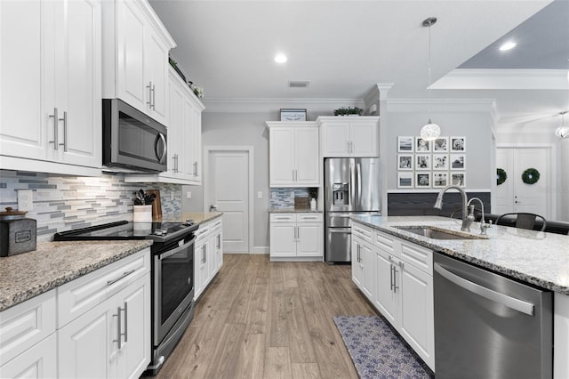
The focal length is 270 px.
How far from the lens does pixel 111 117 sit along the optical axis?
1675mm

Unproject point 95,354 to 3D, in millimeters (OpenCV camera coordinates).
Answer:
(-822, 718, 1181)

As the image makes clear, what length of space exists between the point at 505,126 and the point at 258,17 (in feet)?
23.9

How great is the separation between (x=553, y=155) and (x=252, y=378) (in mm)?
9106

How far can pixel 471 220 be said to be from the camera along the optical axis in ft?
6.44

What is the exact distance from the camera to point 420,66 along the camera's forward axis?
148 inches

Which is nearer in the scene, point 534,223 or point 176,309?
point 176,309

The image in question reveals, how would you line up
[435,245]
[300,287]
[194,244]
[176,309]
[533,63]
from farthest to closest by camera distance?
[533,63] → [300,287] → [194,244] → [176,309] → [435,245]

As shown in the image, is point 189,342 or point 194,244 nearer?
point 189,342

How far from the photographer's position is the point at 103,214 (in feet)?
7.23

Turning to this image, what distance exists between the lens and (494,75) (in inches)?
177

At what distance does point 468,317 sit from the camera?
4.15 ft

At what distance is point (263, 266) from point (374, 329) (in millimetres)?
2284

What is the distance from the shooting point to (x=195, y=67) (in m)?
3.71

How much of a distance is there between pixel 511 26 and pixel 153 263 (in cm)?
403

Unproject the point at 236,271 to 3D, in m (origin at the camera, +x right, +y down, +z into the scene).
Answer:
(-0.71, 1.21, 4.00)

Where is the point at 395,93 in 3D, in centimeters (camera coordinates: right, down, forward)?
(197, -170, 483)

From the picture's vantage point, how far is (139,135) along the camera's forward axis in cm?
197

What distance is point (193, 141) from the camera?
3436 mm

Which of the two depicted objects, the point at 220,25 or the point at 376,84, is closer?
the point at 220,25

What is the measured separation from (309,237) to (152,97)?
10.6 ft

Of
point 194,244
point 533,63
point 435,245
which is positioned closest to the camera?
point 435,245

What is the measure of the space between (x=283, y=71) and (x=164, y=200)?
7.84 ft
